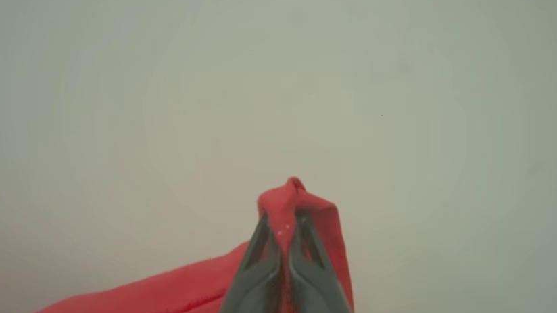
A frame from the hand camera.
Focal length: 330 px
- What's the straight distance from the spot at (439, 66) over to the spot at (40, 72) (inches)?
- 14.9 in
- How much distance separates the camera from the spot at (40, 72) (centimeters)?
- 35.2 cm
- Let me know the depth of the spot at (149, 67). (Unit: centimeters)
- 33.5 cm
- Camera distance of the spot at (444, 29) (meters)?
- 0.273 m
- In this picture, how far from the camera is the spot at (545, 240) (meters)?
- 0.202 m
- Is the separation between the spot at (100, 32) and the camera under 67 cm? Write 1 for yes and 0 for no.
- 1
